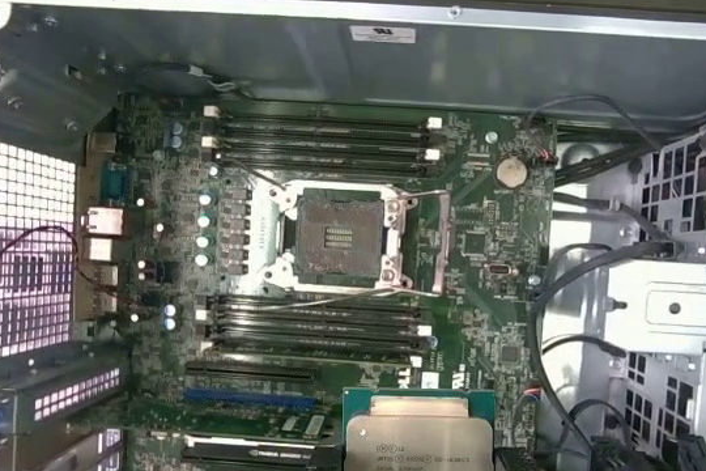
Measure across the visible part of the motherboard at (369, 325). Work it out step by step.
True size: about 29.5 cm
Edges: (96, 315), (523, 331)
Apparent size = sqrt((523 - 96)^2 + (331 - 315)^2) = 427 px
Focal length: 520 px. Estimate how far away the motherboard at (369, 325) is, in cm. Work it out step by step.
Depth = focal length * true size / apparent size = 520 * 29.5 / 427 = 35.9 cm
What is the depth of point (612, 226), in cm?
36.6
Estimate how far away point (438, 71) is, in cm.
28.7
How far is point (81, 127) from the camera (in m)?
0.302
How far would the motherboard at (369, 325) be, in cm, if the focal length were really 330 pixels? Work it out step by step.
Depth = focal length * true size / apparent size = 330 * 29.5 / 427 = 22.8 cm
